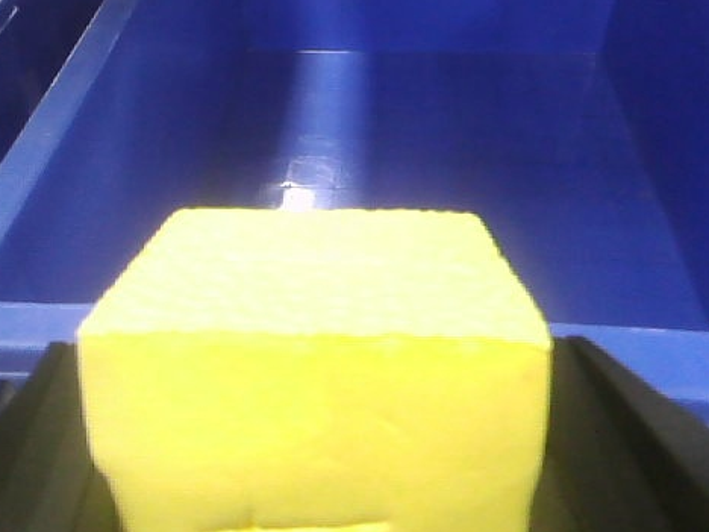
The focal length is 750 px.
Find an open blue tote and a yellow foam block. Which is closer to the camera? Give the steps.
Open blue tote: pixel (438, 152), depth ≈ 54.8 cm
Yellow foam block: pixel (314, 387), depth ≈ 7.6 cm
Depths: 7.6 < 54.8
Closer to the camera: yellow foam block
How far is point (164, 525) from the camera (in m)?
0.08
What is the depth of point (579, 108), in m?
0.59
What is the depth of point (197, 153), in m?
0.50
